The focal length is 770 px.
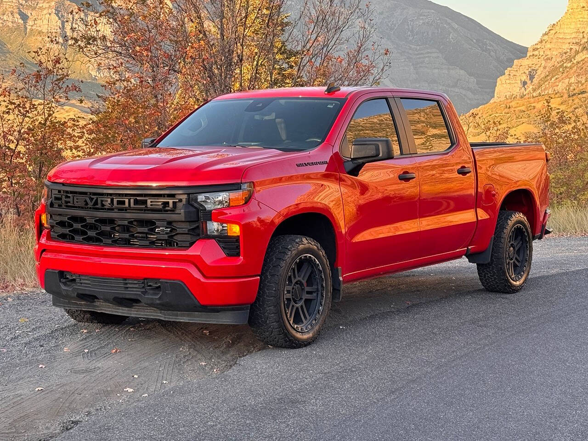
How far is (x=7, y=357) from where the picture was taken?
17.7 ft

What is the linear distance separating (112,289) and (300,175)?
5.12ft

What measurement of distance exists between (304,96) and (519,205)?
3.26m

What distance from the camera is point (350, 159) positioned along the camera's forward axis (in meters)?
6.11

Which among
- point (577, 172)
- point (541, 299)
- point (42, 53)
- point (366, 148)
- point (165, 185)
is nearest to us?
point (165, 185)

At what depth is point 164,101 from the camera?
15.3 metres

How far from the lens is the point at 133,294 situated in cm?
516

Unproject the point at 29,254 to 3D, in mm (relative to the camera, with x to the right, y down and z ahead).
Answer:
(-3240, 419, 9391)

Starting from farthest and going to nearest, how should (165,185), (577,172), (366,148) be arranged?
(577,172)
(366,148)
(165,185)

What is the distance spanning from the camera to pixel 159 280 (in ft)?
16.7

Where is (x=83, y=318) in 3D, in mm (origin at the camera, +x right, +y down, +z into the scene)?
(-1697, 788, 6199)

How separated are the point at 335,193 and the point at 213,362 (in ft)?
5.21

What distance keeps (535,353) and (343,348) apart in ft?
4.61

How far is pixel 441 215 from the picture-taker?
7.02 m

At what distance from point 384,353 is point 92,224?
2.26m

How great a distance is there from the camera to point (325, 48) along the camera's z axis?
17281mm

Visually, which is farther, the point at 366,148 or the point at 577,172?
the point at 577,172

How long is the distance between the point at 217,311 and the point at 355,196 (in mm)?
1538

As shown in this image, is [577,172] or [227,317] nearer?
[227,317]

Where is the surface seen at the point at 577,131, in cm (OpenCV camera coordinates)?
(966, -303, 2612)

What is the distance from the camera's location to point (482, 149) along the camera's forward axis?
7.70 meters

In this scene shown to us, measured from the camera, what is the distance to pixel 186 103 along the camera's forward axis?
15.3 m

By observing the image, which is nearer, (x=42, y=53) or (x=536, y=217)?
(x=536, y=217)
